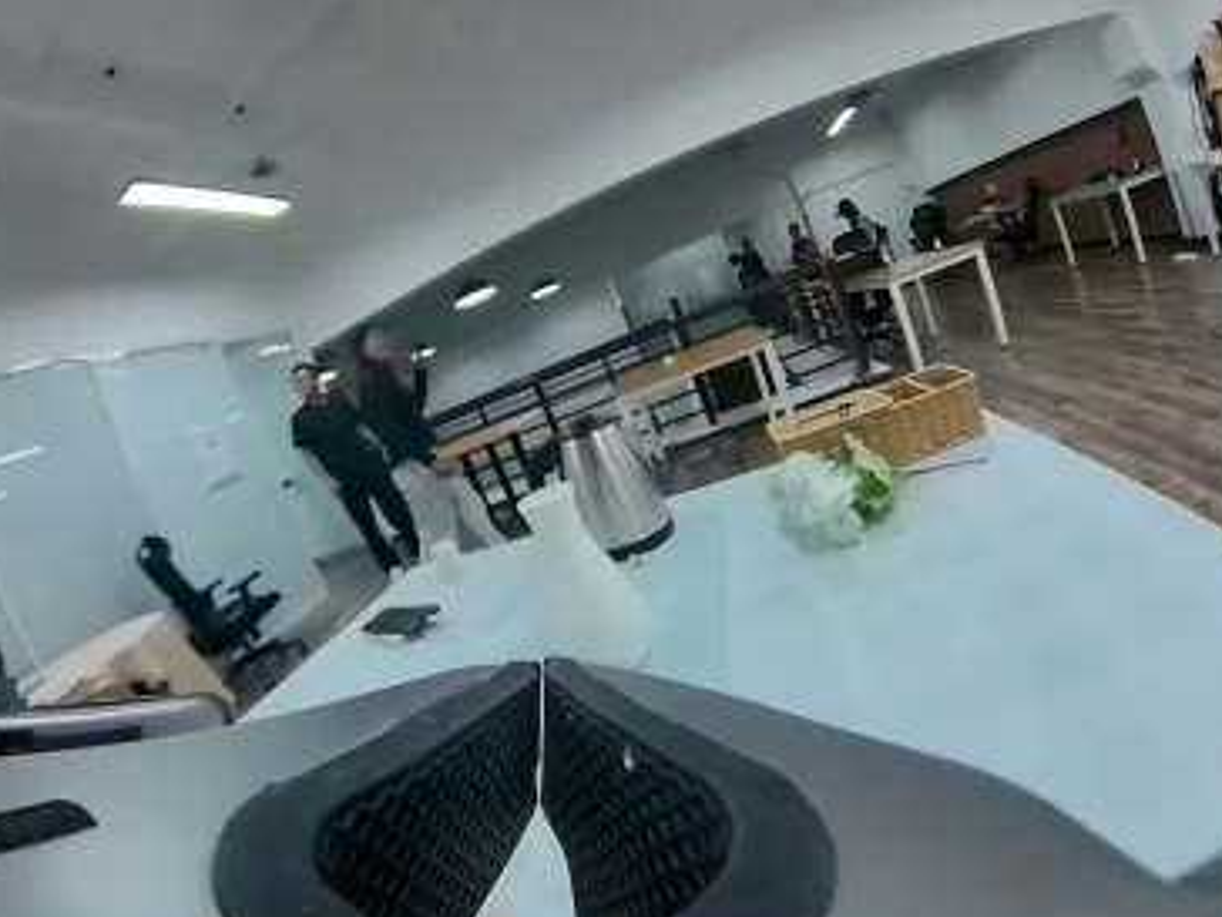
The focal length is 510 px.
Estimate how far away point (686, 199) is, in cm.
468.4
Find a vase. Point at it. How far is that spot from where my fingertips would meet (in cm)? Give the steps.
Where the fingertips would meet: at (509, 658), depth: about 10.7 cm
Vase: at (595, 616), depth: about 46.5 cm
Forward = object depth - fingertip depth = 46.5 - 10.7 = 35.8 cm
Right of the fingertips: about 6.0 cm
Down from the fingertips: about 13.5 cm
Total distance = sqrt(forward^2 + right^2 + down^2) = sqrt(35.8^2 + 6.0^2 + 13.5^2) = 38.7 cm
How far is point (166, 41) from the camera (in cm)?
212.1
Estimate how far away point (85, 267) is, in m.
2.86
